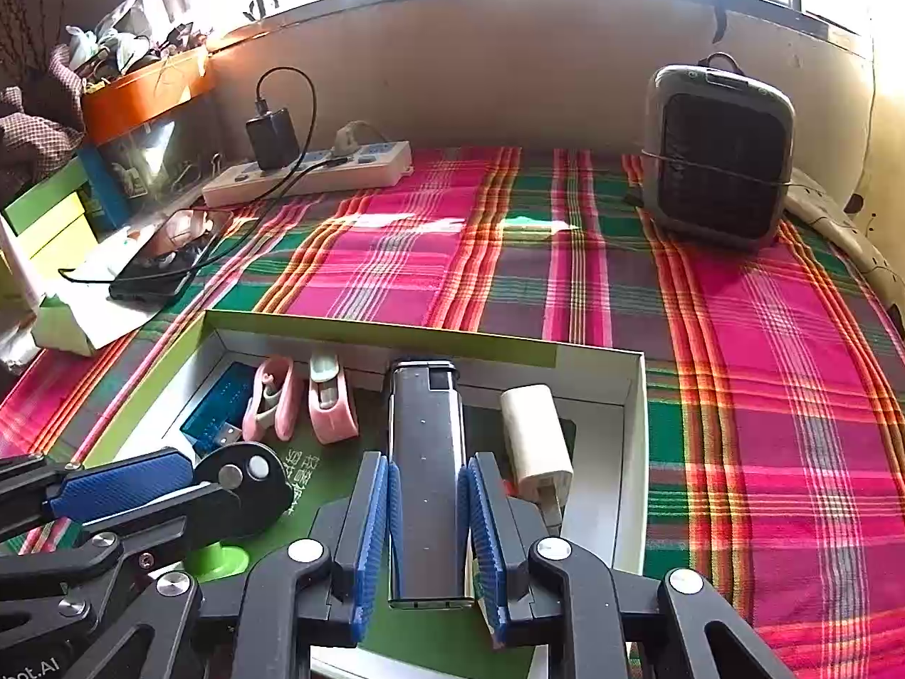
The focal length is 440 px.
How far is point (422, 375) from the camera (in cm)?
13.8
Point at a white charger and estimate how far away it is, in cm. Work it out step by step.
Pixel: (537, 442)
Edges: (511, 466), (570, 456)
Apparent size = sqrt((570 - 511)^2 + (466 - 456)^2) = 60 px
Actual size ≈ 2.1 cm
Depth = focal length * actual size / apparent size = 440 * 2.1 / 60 = 15.4 cm
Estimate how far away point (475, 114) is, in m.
0.47
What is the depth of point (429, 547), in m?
0.10
